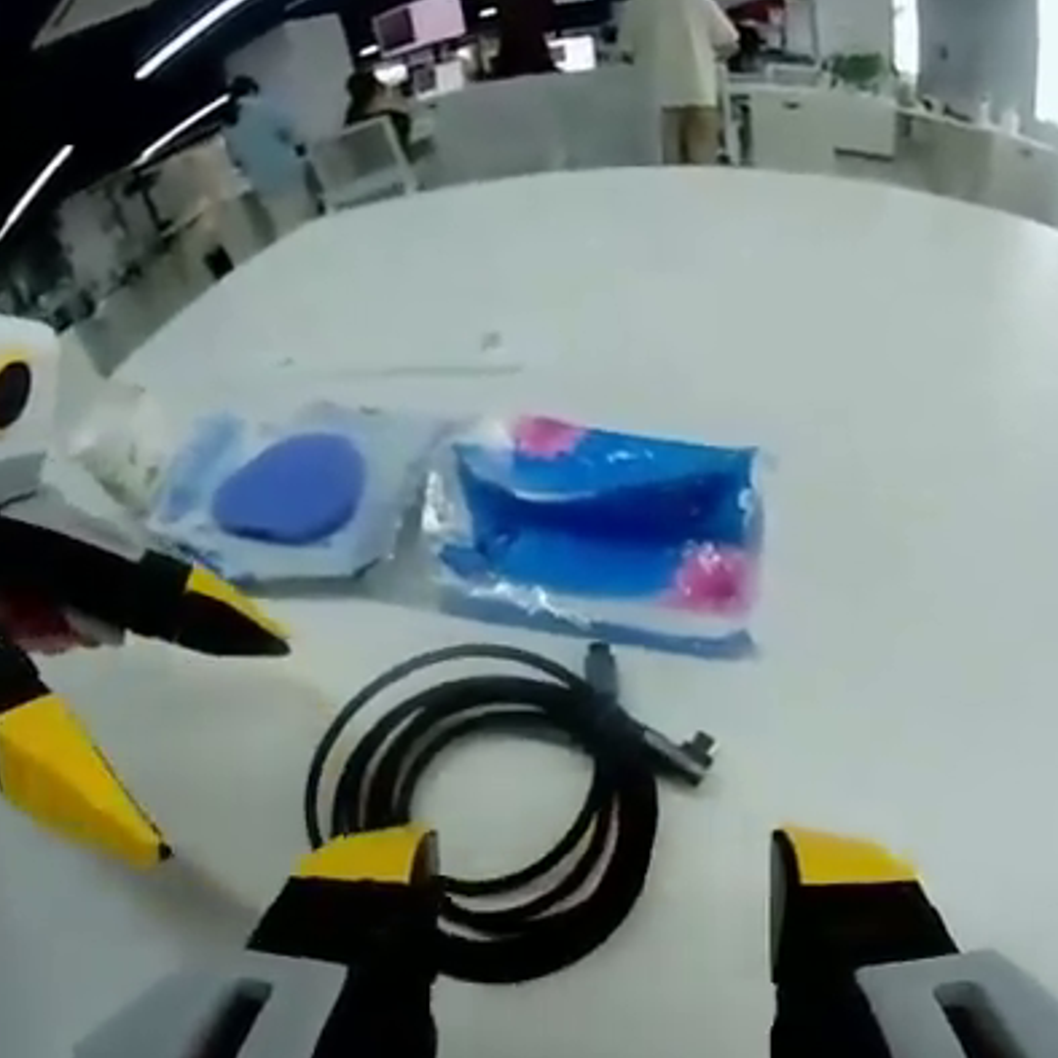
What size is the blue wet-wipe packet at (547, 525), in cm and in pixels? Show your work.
Physical size ≈ 13.7 cm
Edge pixels: (424, 507), (759, 556)
Apparent size = √((759 - 424)² + (556 - 507)²) = 339 px
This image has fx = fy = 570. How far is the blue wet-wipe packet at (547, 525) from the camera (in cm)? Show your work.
Distance = focal length × physical size / apparent size = 570 × 13.7 / 339 = 23.0 cm
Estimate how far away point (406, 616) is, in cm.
23.0
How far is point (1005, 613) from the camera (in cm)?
18.7
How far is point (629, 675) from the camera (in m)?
0.200
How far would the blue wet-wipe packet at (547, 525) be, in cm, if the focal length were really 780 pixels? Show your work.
Distance = focal length × physical size / apparent size = 780 × 13.7 / 339 = 31.5 cm
